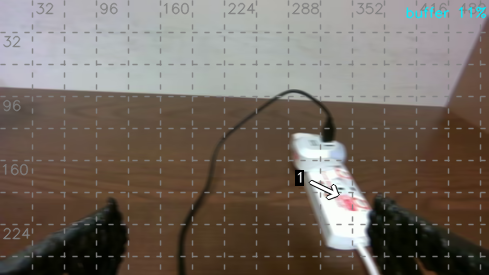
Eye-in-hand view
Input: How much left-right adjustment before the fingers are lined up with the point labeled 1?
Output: 11.3 cm to the right.
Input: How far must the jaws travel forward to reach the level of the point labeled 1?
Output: 17.3 cm.
